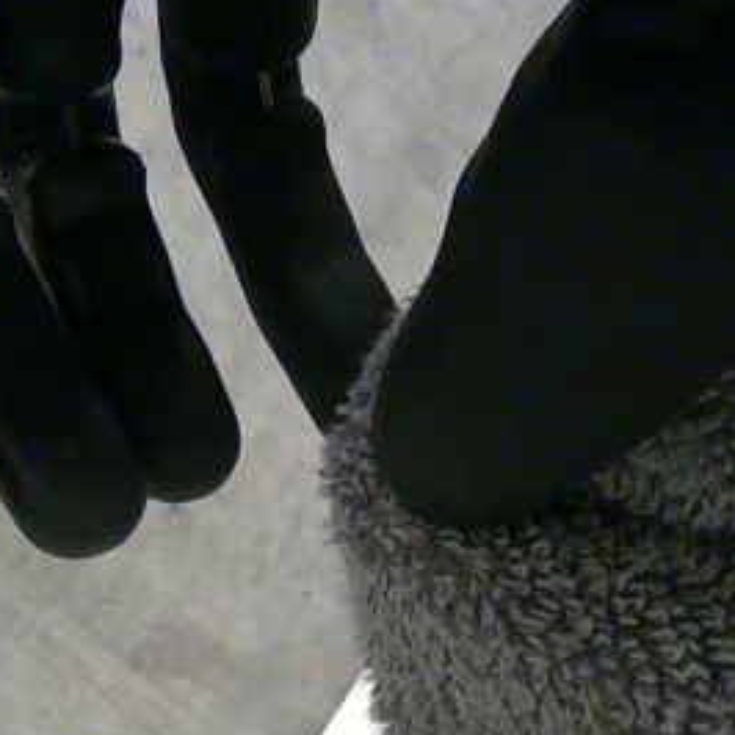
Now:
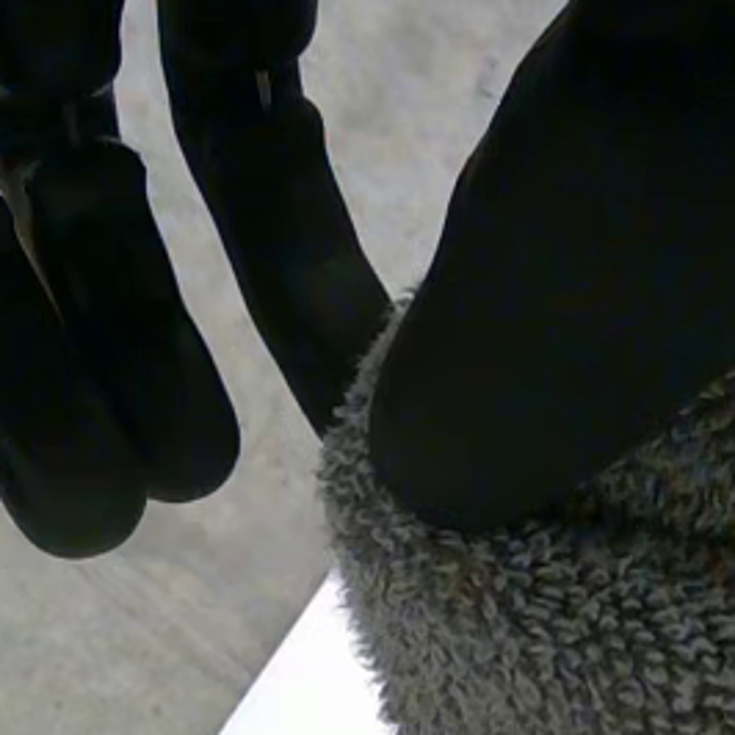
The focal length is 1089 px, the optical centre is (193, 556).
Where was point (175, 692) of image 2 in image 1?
out of view
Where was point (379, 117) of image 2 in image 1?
[390, 229]
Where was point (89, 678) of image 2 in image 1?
out of view
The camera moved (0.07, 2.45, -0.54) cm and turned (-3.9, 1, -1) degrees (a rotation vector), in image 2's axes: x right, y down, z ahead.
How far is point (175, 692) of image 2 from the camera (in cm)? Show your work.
In image 1: out of view, so can't triangulate
Depth ≈ 63.7 cm
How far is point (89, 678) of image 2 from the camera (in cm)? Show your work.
In image 1: out of view, so can't triangulate
Depth ≈ 62.0 cm
